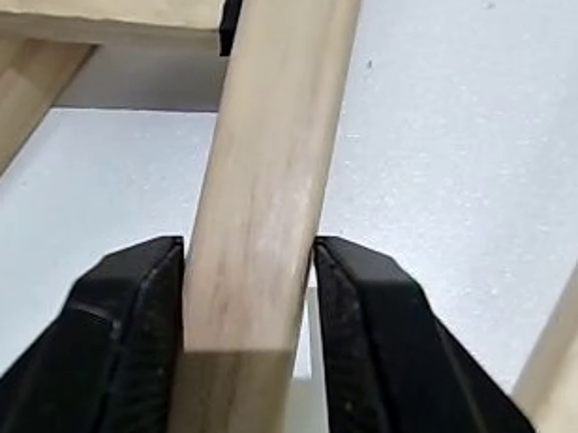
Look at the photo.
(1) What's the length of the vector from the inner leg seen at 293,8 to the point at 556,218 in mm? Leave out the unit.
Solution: 69
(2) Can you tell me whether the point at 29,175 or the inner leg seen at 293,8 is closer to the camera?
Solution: inner leg seen at 293,8
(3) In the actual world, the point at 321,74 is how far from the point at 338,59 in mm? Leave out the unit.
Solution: 5
